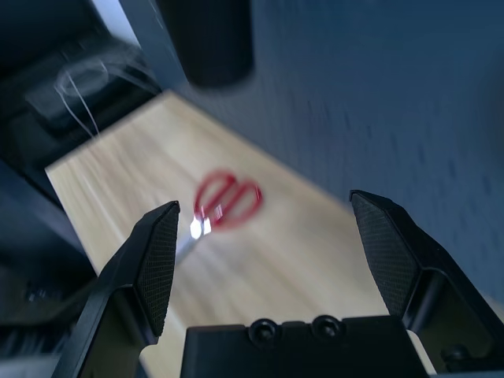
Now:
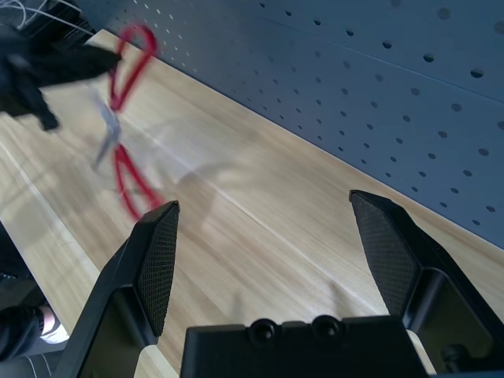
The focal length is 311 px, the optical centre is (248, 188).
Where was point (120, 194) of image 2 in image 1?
hidden
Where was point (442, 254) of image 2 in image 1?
on the gripper
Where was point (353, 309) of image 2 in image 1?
hidden
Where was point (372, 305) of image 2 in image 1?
hidden
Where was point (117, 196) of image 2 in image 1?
hidden
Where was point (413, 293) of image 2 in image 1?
on the gripper
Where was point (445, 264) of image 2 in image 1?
on the gripper
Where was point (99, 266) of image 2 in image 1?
hidden
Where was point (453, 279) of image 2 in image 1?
on the gripper
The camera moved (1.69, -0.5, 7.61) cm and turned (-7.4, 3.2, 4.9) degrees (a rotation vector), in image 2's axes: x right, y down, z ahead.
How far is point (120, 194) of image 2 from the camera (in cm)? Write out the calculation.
In image 1: hidden, so can't triangulate
Depth ≈ 37.2 cm
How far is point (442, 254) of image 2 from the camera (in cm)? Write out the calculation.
In image 1: it moves with the camera, so can't triangulate
Depth ≈ 8.3 cm
